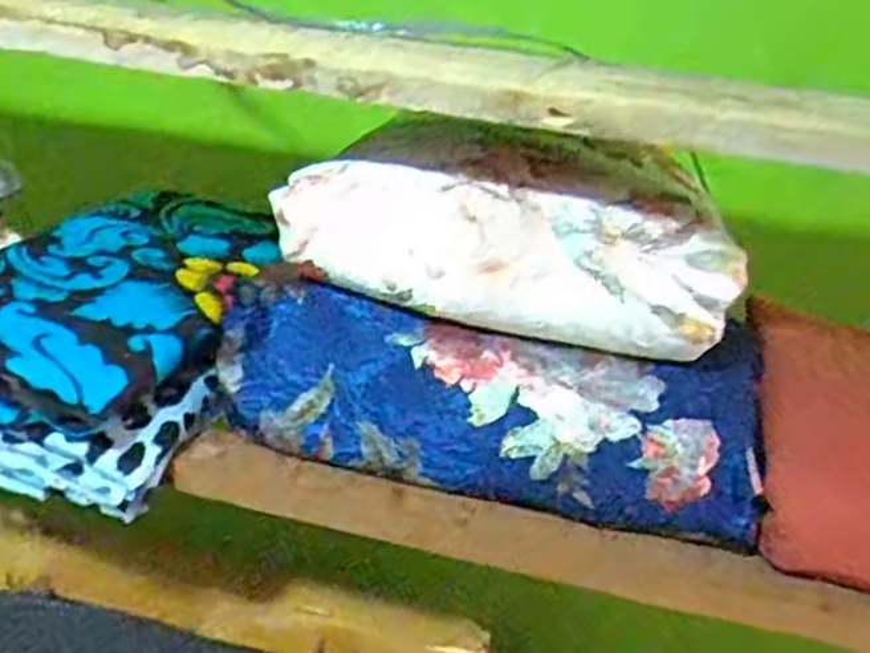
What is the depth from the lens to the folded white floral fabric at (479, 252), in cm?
50.7
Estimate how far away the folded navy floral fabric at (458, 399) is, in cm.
48.3
